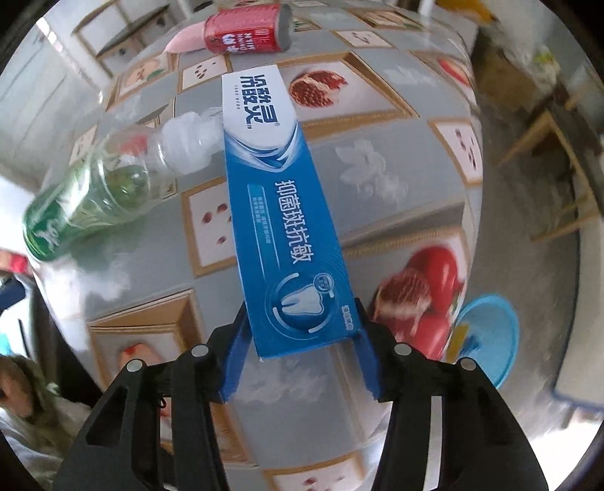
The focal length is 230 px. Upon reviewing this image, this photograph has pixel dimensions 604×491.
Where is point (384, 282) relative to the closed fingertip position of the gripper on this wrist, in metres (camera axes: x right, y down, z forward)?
(0.050, -0.017, 0.003)

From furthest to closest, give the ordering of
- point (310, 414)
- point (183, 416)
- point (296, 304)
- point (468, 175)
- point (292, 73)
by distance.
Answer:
1. point (292, 73)
2. point (468, 175)
3. point (310, 414)
4. point (296, 304)
5. point (183, 416)

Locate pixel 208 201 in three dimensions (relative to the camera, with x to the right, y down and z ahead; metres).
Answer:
(-0.066, -0.035, 0.158)

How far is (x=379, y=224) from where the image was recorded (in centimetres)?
14.2

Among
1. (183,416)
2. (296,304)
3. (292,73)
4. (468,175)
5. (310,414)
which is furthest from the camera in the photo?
(292,73)

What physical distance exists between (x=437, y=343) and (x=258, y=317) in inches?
4.59

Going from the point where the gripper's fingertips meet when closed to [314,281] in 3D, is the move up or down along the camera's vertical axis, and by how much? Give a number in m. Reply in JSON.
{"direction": "up", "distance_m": 0.023}

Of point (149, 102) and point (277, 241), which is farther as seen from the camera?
point (149, 102)

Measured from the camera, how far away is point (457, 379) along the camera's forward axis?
5.9 centimetres

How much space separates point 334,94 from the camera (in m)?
0.17

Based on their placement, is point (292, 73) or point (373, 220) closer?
point (373, 220)

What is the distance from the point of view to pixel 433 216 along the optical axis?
0.456 feet

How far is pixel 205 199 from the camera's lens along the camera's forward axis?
0.520 feet

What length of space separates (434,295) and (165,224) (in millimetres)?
196

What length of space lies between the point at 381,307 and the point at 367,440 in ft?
0.30

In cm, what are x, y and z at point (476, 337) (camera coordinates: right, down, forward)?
(44.1, 21.8, 42.4)

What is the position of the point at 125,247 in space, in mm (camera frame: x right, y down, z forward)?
(-145, -1, 155)

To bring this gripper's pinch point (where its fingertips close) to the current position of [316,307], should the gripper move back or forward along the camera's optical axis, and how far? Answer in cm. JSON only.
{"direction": "back", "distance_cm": 3.6}

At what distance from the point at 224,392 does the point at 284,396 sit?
7.2cm

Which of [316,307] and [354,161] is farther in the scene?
[354,161]

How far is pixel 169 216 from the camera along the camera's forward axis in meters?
0.16

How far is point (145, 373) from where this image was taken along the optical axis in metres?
0.06

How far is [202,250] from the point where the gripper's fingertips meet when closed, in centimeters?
7.9

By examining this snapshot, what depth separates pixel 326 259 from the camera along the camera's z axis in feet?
0.33

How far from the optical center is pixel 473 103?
0.17 m

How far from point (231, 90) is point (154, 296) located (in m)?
0.16

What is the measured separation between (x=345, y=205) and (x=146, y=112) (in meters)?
0.25
